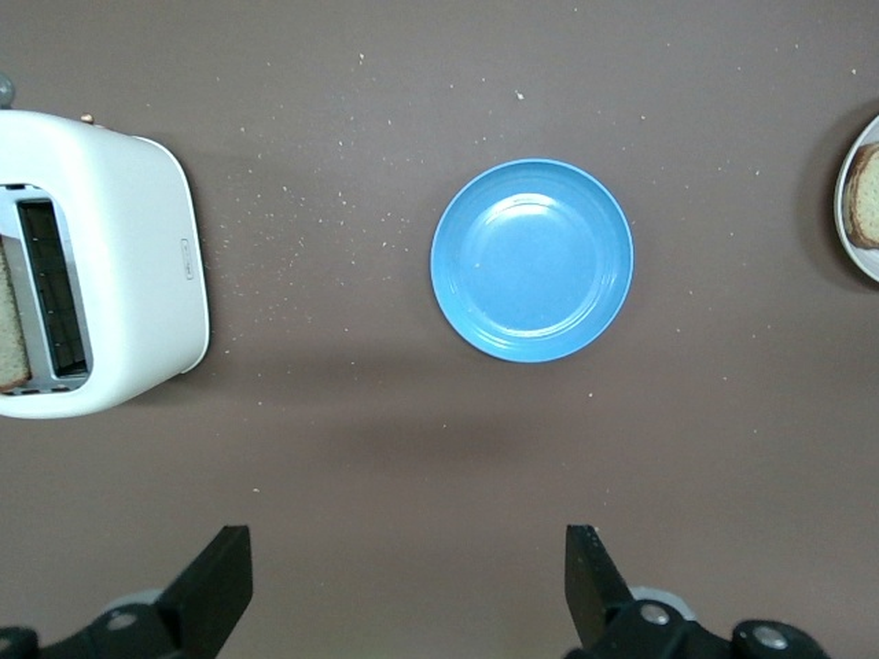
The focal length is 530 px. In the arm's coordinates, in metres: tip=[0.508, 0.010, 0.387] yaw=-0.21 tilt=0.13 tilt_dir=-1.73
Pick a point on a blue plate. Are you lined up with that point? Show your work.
Blue plate: at (532, 254)
Going straight down, the gripper lands at: (431, 312)
Offset right in the picture ≈ 0.102 m
Offset up in the picture ≈ 0.057 m
Picture right, in the arm's axes = (cos(yaw), sin(yaw)) = (cos(-0.21), sin(-0.21)) = (0.978, -0.208)
Picture up, in the arm's axes = (-sin(yaw), cos(yaw)) = (0.208, 0.978)
Move = offset right × picture right + offset up × picture up = 0.102 × (0.978, -0.208) + 0.057 × (0.208, 0.978) = (0.112, 0.035) m
Goal = tip + move = (0.508, 0.010) + (0.112, 0.035) = (0.620, 0.045) m
Distance to move = √(0.112² + 0.035²) = 0.117 m
Lined up (within 0.02 m)? 0.117 ≥ 0.02, so no
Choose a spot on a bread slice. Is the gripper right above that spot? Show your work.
Bread slice: at (14, 356)
Going straight down, the gripper lands at: (431, 312)
Offset right in the picture ≈ -0.298 m
Offset up in the picture ≈ 0.004 m
Picture right, in the arm's axes = (cos(yaw), sin(yaw)) = (cos(-0.21), sin(-0.21)) = (0.978, -0.208)
Picture up, in the arm's axes = (-sin(yaw), cos(yaw)) = (0.208, 0.978)
Move = offset right × picture right + offset up × picture up = -0.298 × (0.978, -0.208) + 0.004 × (0.208, 0.978) = (-0.291, 0.066) m
Goal = tip + move = (0.508, 0.010) + (-0.291, 0.066) = (0.217, 0.076) m
Distance to move = √((-0.291)² + 0.066²) = 0.298 m
Lined up (within 0.02 m)? 0.298 ≥ 0.02, so no
